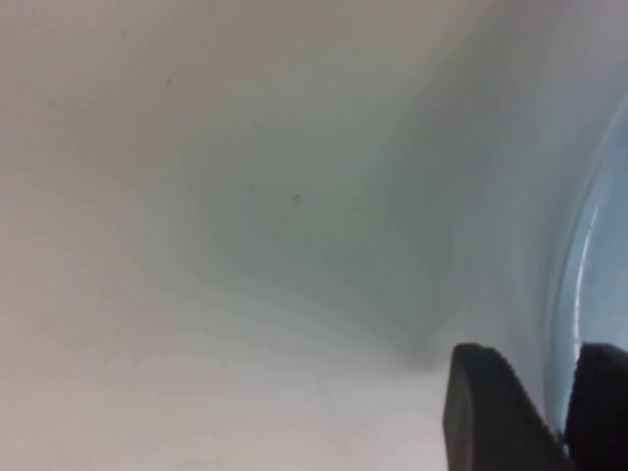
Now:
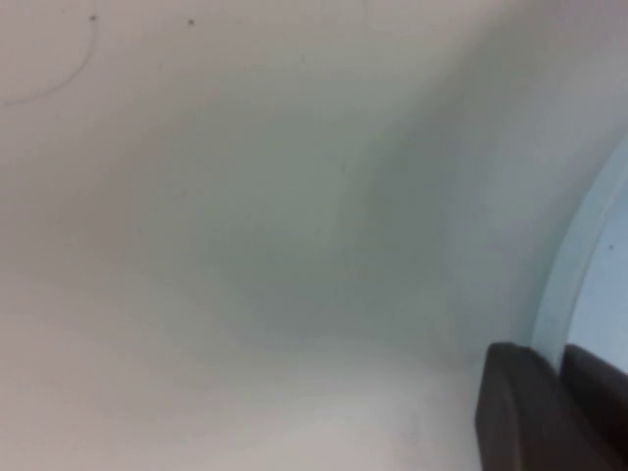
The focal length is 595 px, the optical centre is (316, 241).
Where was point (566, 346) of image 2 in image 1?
on the gripper
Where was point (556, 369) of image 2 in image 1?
on the gripper
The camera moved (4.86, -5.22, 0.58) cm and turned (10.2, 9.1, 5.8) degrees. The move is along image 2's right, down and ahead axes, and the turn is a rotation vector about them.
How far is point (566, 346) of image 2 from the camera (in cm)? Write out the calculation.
Same point in image 1: it moves with the camera, so can't triangulate
Depth by eye ~ 11.3 cm
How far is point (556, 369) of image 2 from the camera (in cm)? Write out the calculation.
Same point in image 1: it moves with the camera, so can't triangulate
Depth by eye ~ 10.9 cm
